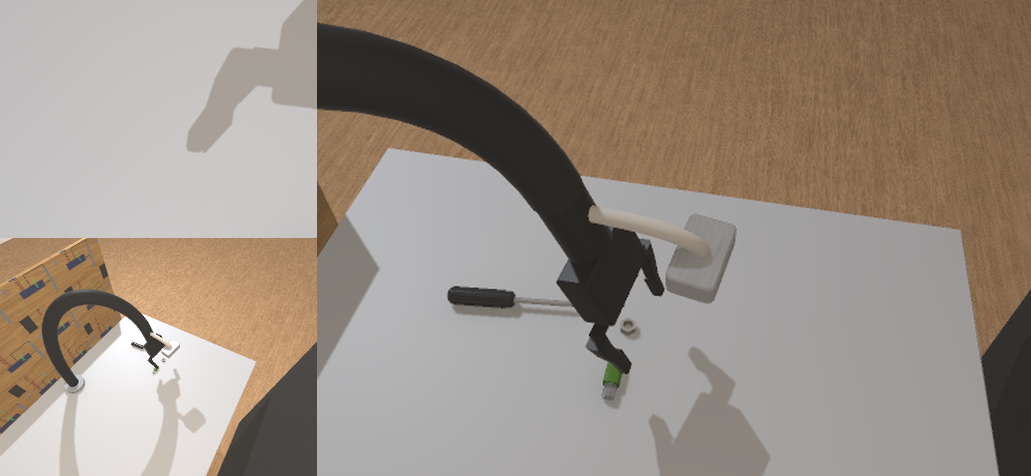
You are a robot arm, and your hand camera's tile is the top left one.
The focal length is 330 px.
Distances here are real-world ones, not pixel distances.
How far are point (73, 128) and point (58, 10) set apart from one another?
7.0 cm

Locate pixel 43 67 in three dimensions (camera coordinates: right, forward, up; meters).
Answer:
(-0.067, 0.209, 0.030)

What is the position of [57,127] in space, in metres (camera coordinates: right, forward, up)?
(-0.058, 0.205, -0.005)

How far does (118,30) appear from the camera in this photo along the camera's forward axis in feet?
0.647

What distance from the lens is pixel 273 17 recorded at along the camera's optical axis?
173mm

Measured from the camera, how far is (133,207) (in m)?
0.190

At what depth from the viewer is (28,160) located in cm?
20.9

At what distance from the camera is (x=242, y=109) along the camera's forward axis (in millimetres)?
175

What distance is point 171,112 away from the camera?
0.611 feet

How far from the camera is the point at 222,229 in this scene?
175 millimetres

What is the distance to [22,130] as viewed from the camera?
21.1 centimetres

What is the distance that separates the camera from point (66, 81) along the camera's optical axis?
0.672 ft

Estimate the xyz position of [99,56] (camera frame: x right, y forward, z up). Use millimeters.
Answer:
(-33, 200, 36)
